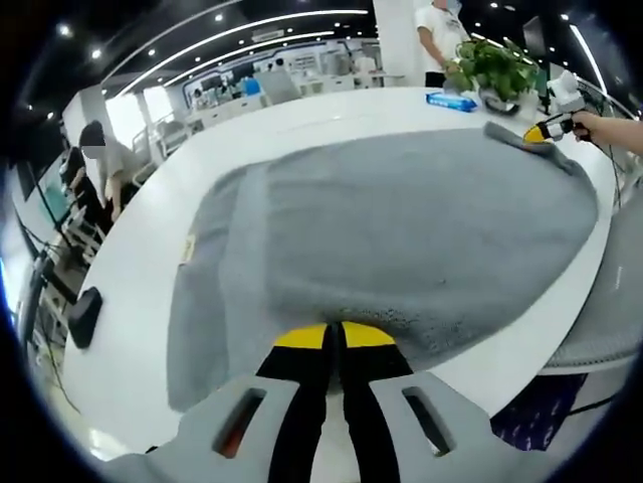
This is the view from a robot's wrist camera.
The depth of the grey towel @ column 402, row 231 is 17 centimeters.
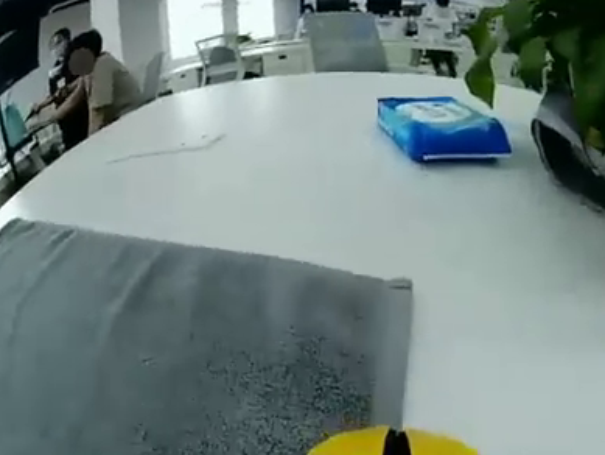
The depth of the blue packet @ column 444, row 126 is 29 centimeters.
